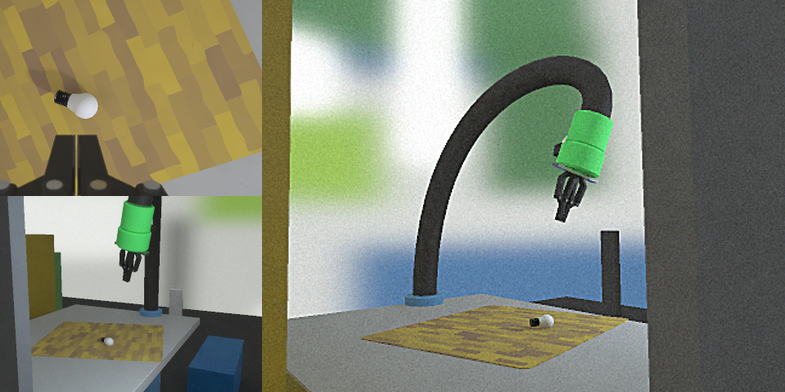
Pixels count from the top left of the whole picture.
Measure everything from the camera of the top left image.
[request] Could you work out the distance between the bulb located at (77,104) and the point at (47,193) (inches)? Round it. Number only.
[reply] 8
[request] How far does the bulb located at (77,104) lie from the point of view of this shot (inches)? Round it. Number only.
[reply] 12
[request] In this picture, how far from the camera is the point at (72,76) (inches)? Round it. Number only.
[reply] 13
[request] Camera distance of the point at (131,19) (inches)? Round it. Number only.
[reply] 12
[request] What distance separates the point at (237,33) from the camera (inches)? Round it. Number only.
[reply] 12
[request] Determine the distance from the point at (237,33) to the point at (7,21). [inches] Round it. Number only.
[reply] 8
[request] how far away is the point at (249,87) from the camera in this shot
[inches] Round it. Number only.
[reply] 12
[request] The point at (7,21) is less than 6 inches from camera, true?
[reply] no
